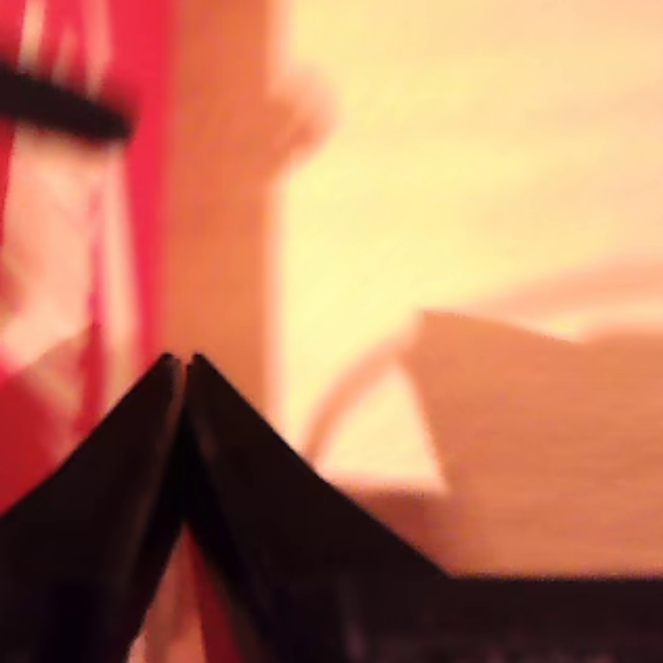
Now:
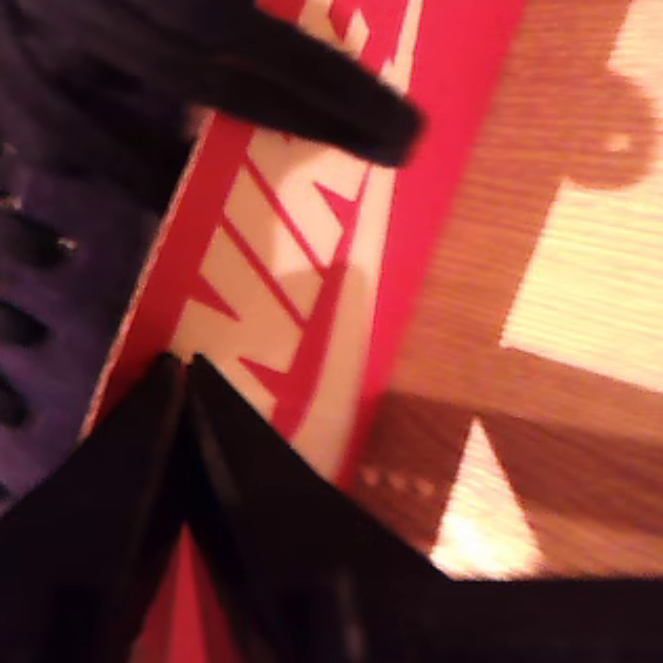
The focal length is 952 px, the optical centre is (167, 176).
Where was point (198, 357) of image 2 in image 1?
on the gripper
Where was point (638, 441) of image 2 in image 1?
hidden
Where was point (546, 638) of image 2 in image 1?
on the gripper
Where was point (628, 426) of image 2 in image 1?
hidden
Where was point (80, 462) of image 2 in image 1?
on the gripper
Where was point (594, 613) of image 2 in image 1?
on the gripper
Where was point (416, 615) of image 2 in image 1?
on the gripper
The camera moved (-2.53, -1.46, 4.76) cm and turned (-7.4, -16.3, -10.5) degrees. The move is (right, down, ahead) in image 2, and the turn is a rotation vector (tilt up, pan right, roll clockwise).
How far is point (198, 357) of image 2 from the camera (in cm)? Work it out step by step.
In image 1: it moves with the camera, so can't triangulate
Depth by eye: about 12.9 cm
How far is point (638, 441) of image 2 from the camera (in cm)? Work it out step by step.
In image 1: hidden, so can't triangulate
Depth by eye: about 16.6 cm
